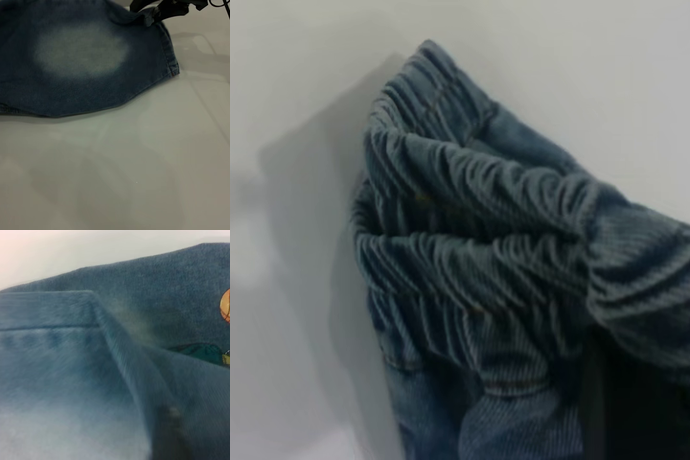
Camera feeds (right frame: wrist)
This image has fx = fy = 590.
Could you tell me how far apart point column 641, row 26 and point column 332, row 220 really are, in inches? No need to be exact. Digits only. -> 10
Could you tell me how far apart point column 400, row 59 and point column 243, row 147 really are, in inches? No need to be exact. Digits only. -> 3
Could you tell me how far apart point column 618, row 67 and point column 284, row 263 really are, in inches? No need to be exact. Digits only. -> 9
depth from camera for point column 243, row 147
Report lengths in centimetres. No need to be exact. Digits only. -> 23
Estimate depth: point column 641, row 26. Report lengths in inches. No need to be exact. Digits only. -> 15
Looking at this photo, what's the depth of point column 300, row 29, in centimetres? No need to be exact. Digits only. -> 24
